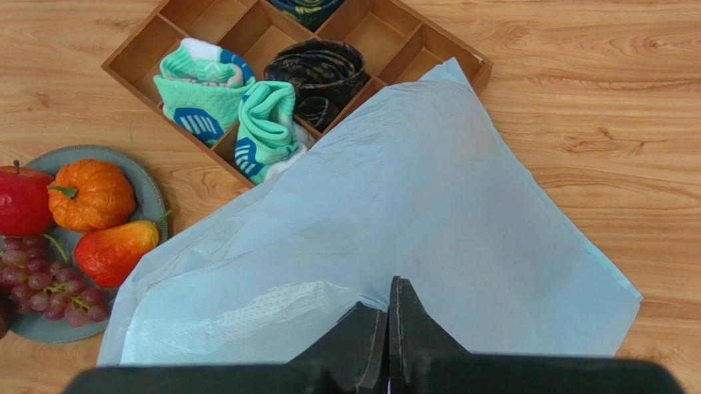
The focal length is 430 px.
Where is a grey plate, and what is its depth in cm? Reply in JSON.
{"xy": [146, 189], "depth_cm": 47.2}
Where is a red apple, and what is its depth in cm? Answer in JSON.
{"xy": [8, 200], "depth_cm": 42.4}
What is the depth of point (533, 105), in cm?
48.0
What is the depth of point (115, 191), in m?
0.444
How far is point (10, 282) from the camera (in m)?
0.436
